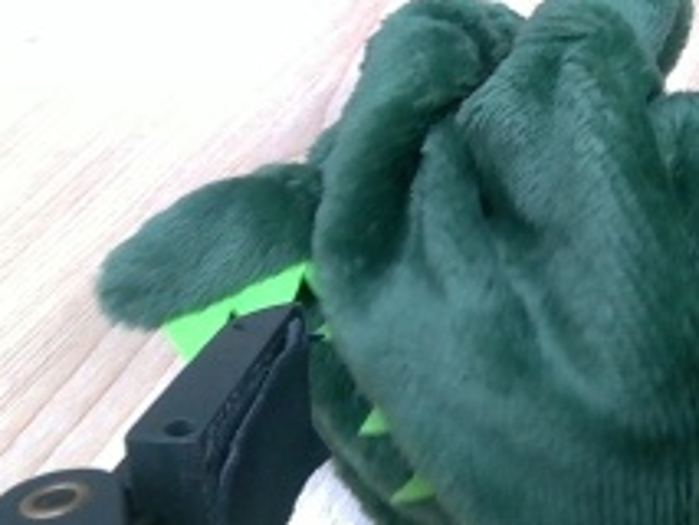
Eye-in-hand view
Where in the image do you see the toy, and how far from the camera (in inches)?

(526, 247), 4 inches

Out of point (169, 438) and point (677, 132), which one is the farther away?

Point (677, 132) is more distant.

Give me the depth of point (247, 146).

Around 9 inches.

